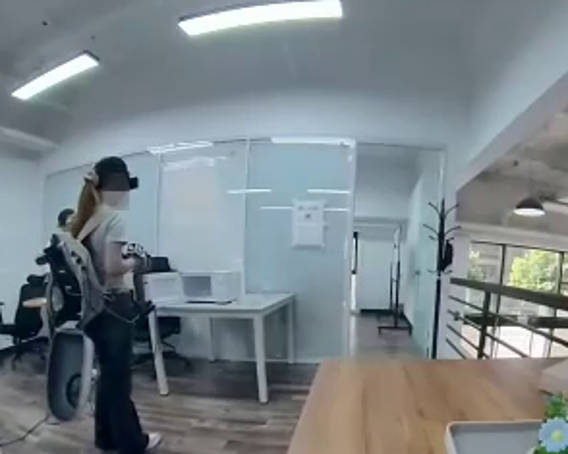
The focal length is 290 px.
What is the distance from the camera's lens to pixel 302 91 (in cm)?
342.7

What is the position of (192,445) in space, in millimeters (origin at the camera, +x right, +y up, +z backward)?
(-691, -1298, -1597)

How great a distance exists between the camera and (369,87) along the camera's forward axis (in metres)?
3.232

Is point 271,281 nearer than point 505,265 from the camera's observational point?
Yes

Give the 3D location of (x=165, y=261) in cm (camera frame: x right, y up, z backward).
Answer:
(-137.1, -34.5, -353.5)

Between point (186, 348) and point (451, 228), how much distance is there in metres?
3.337

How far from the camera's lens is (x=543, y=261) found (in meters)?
5.179

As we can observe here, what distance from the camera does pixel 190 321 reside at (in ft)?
11.311

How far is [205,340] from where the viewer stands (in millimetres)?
3386

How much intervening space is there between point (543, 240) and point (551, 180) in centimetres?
143.0

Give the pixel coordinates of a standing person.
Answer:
[107,308]

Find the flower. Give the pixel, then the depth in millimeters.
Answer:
(565, 437), 147 millimeters

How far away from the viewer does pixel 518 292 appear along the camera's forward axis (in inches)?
57.70

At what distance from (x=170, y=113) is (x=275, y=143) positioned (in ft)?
4.760

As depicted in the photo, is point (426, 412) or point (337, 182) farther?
point (337, 182)

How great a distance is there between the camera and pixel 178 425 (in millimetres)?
1855

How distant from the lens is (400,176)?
215.75 inches

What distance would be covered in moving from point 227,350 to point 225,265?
38.26 inches
